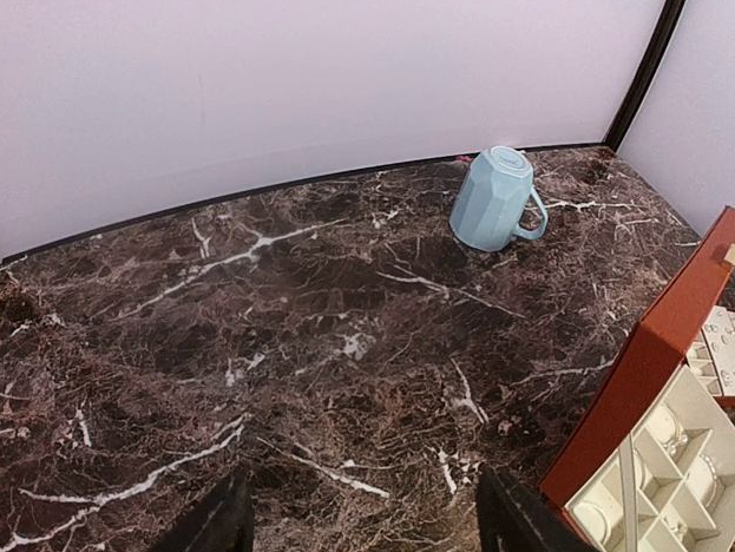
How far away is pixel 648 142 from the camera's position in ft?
2.345

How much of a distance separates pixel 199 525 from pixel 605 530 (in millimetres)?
366

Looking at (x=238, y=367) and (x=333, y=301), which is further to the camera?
(x=333, y=301)

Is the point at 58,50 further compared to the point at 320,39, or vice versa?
the point at 320,39

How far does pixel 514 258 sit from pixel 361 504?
335 mm

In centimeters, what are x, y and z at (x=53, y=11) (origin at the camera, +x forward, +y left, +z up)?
(24.6, 29.7, 25.5)

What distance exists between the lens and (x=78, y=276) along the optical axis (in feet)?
1.246

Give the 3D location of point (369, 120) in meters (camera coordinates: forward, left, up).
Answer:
(0.523, -0.004, 0.210)

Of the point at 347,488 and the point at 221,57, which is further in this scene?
the point at 221,57

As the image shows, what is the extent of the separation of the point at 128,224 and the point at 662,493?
66.2cm

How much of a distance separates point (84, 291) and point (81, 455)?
18.5 cm

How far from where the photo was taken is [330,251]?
0.447 m

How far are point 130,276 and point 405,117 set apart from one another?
16.26 inches

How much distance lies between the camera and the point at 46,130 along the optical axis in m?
0.327

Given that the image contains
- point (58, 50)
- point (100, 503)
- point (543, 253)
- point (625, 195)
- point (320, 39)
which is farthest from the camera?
point (625, 195)

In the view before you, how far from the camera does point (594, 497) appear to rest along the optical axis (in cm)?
28.9

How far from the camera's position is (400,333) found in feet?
1.282

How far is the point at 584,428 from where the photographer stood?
203 mm

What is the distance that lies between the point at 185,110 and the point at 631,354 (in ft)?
1.519

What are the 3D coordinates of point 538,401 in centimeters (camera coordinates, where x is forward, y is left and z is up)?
(35.7, -16.6, -12.1)

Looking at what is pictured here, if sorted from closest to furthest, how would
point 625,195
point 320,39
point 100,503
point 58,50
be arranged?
point 100,503, point 58,50, point 320,39, point 625,195

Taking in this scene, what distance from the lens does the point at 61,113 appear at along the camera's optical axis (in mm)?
325

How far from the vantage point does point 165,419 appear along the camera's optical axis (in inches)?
11.93
